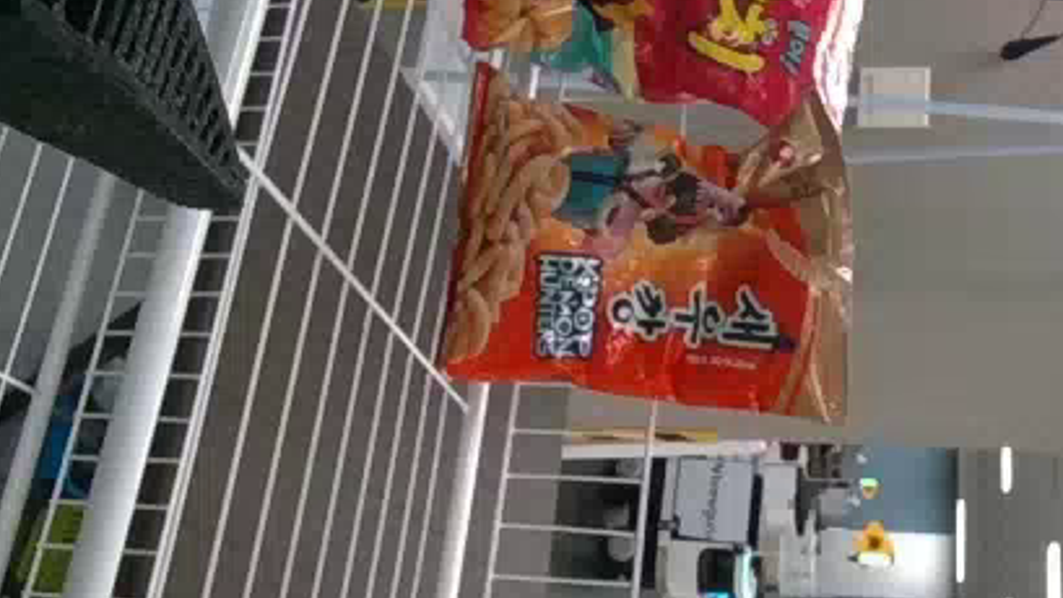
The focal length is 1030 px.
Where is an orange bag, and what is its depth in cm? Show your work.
Position in the image: (638, 261)
Edges: (460, 214), (850, 262)
Span in the image = sqrt((850 - 460)**2 + (262 - 214)**2) = 393 px
Physical span ~ 19.3 cm
Depth = focal length * physical span / span in the image = 1030 * 19.3 / 393 = 50.6 cm
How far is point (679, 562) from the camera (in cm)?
439.6
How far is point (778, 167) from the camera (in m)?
0.511
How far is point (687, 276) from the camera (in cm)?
49.9
